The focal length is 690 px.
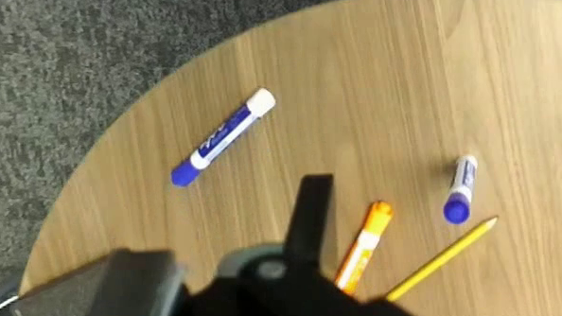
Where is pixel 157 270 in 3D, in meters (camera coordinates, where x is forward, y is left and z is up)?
(0.117, 0.019, -0.018)

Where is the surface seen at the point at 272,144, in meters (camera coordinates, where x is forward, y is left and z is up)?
(0.620, 0.007, 0.012)

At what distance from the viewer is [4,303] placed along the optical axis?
116.0 cm

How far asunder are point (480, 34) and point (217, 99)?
237mm

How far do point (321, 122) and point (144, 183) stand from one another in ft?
0.599

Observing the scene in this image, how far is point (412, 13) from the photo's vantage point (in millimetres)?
549

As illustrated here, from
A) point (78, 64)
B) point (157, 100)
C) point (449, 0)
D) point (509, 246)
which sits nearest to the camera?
point (449, 0)

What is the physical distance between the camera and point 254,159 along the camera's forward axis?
2.064 feet

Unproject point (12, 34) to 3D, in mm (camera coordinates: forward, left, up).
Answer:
(1562, 548, 260)

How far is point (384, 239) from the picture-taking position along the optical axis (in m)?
0.606

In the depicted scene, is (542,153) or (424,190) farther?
(424,190)

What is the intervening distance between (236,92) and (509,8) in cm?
24.5

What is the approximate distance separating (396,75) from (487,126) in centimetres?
8.6

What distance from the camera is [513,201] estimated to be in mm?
560

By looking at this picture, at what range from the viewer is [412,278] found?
23.81 inches

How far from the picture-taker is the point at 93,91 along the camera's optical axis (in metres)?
1.535

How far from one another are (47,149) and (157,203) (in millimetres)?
1019

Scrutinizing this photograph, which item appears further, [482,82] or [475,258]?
[475,258]

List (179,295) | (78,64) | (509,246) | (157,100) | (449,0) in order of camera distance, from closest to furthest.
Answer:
(179,295) < (449,0) < (509,246) < (157,100) < (78,64)

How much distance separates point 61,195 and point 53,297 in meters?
0.102

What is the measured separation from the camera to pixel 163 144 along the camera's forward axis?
2.160 feet

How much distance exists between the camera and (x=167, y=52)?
144.9 cm

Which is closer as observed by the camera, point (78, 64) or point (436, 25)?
point (436, 25)
